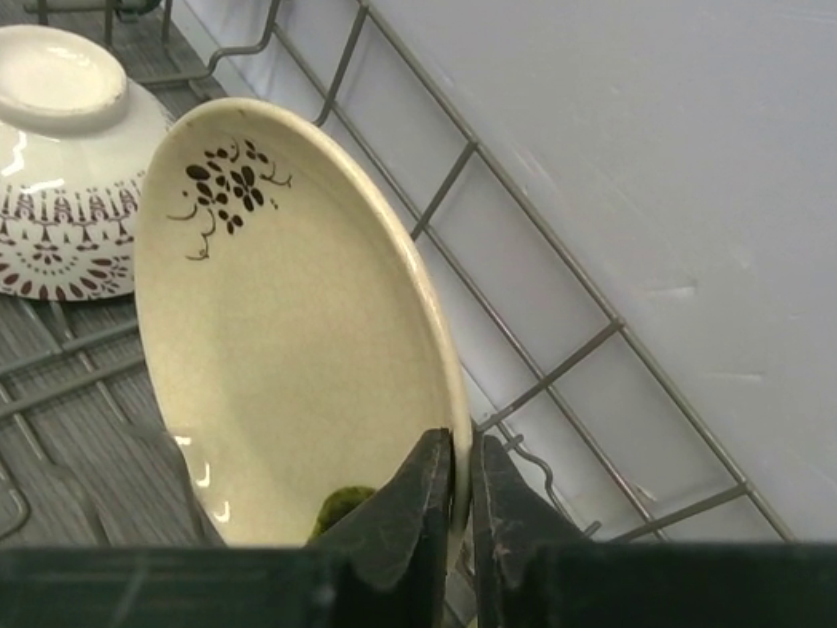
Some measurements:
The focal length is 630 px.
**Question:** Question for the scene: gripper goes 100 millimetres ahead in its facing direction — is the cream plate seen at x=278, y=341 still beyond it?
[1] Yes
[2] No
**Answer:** 2

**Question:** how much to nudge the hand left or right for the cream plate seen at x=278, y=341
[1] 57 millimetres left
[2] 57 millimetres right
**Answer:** 1

